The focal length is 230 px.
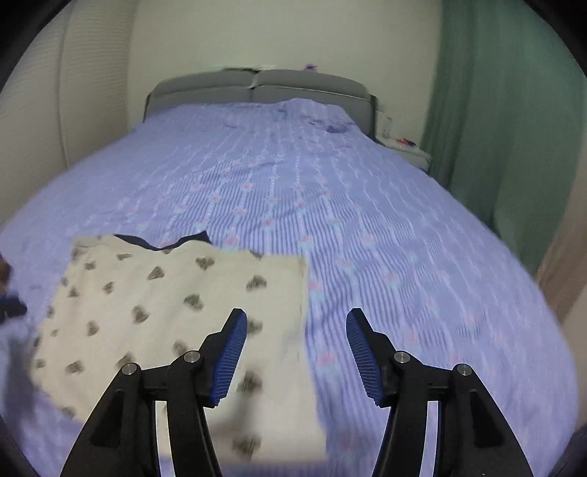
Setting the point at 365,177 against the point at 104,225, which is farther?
the point at 365,177

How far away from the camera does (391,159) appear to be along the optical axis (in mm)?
773

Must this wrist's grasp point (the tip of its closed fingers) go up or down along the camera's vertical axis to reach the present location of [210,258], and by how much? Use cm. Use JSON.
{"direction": "up", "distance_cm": 3.0}

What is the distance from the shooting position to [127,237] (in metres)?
0.26

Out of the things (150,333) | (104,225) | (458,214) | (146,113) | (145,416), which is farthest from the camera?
(146,113)

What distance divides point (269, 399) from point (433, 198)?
1.999ft

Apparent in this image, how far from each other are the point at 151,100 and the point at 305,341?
2102mm

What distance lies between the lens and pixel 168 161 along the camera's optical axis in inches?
21.08

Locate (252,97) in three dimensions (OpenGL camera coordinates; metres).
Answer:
(-0.319, 1.147, -1.368)

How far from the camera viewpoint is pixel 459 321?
9.20 inches

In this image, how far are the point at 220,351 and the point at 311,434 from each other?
137mm

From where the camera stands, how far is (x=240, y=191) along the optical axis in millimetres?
418

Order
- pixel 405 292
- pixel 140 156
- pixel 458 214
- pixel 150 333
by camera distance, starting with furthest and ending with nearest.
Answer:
pixel 140 156 → pixel 458 214 → pixel 405 292 → pixel 150 333

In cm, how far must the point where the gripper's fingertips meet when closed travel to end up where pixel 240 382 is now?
10.0

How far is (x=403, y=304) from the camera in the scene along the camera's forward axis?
254mm

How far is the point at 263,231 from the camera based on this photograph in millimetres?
332

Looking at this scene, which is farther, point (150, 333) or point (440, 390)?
point (150, 333)

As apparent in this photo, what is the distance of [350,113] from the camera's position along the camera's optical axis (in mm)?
1428

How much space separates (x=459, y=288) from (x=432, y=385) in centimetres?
29.4

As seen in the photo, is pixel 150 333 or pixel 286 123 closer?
pixel 150 333

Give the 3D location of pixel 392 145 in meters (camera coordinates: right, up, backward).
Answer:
(0.846, 0.936, -1.686)

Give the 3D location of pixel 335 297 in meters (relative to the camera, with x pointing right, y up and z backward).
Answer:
(0.046, -0.052, -0.257)

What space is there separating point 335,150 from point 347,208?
412 millimetres

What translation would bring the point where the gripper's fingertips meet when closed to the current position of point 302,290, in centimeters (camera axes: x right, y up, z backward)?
(0.6, -0.6, -12.0)

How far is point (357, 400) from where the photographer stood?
0.568 feet

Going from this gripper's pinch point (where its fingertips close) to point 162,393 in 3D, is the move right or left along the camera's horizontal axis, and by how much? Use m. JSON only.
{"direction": "left", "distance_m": 0.048}

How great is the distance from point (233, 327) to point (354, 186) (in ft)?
1.49
